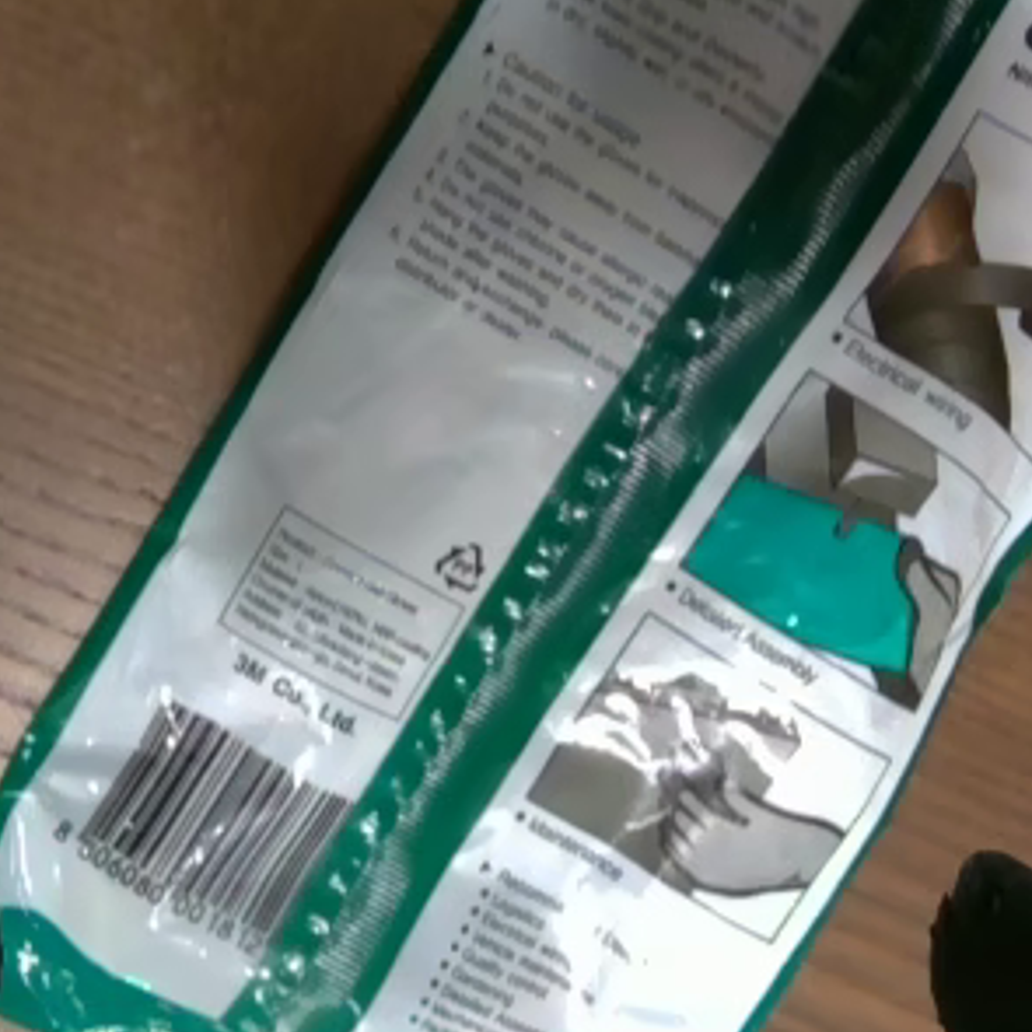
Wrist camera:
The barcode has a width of 3.5 cm.
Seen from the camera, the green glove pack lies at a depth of 17.8 cm.
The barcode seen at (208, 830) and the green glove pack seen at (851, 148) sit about 15.3 cm from each other.
